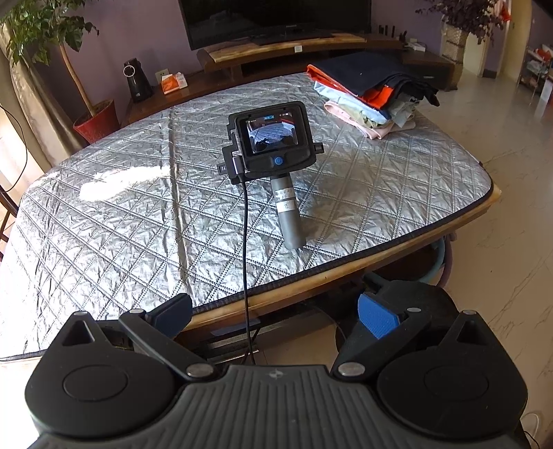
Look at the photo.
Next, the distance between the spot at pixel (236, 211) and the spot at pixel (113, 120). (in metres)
1.082 m
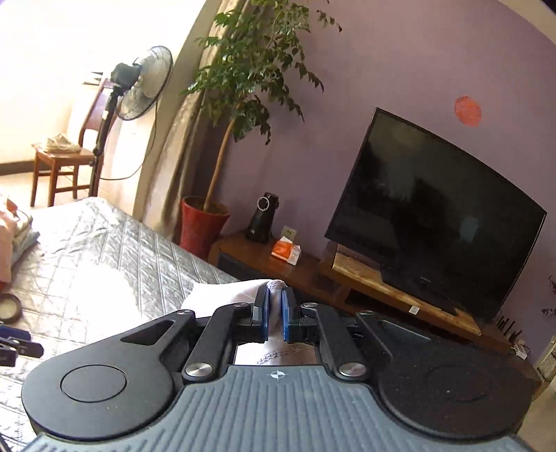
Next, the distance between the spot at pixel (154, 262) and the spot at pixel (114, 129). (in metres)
1.102 m
